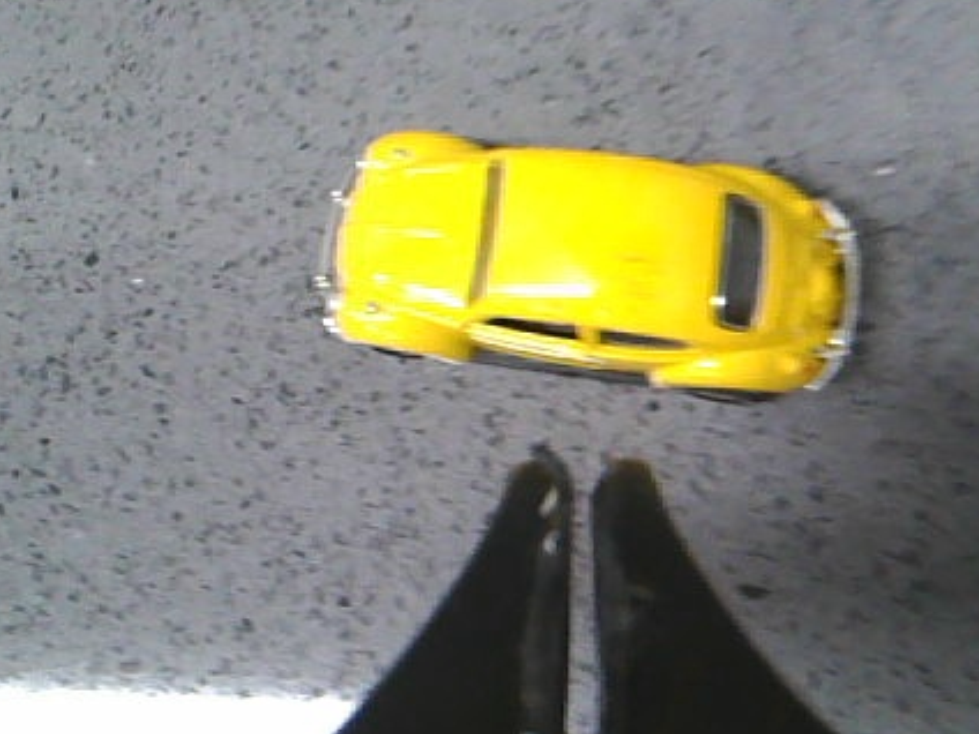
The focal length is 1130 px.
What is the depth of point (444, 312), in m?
0.23
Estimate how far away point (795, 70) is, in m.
0.26
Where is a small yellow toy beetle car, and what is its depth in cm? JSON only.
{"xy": [705, 278], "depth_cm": 21.4}
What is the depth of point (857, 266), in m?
0.24
